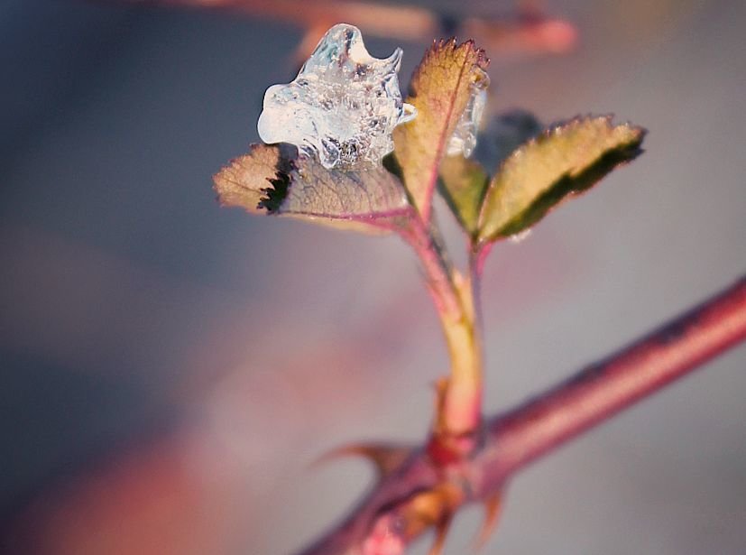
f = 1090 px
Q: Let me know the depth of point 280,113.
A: 3 inches
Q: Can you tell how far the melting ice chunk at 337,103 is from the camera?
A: 3 inches
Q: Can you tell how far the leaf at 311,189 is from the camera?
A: 3 inches
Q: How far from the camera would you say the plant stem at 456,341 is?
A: 4 inches
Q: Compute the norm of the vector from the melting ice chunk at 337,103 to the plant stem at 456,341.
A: 1 inch
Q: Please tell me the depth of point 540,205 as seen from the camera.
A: 4 inches
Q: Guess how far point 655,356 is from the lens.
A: 4 inches
